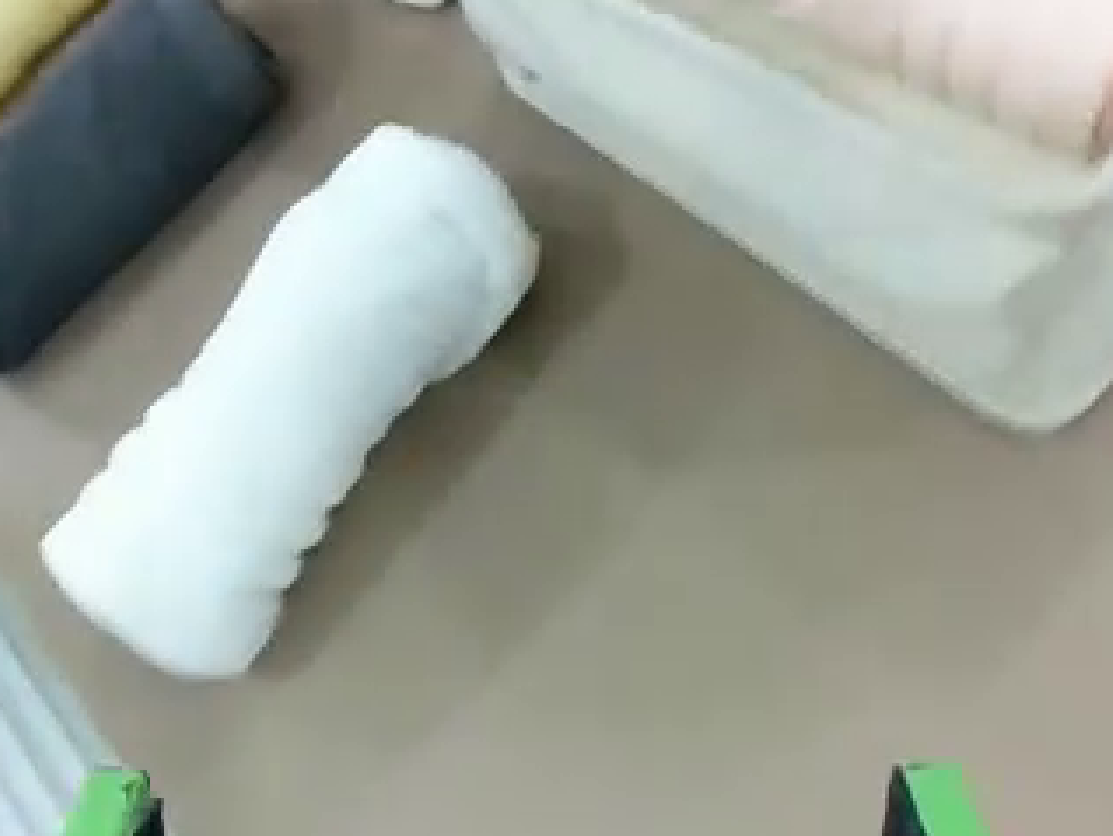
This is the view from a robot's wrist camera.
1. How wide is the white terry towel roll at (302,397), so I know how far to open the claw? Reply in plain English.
For the white terry towel roll at (302,397), the width is 6.9 centimeters.
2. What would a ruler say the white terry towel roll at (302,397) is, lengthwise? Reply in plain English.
At full length, the white terry towel roll at (302,397) measures close to 20.9 centimeters.
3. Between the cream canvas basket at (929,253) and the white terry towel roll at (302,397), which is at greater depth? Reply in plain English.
Depth comparison of the cream canvas basket at (929,253) and the white terry towel roll at (302,397): the farther is the white terry towel roll.
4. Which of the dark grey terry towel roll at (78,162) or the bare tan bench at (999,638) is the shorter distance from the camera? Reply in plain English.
Comparing the dark grey terry towel roll at (78,162) and the bare tan bench at (999,638), the smaller distance from the camera belongs to the bare tan bench.
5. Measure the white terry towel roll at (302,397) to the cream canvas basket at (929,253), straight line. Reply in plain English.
In the real scene, the white terry towel roll at (302,397) and the cream canvas basket at (929,253) are separated by 21.0 centimeters, point to point.
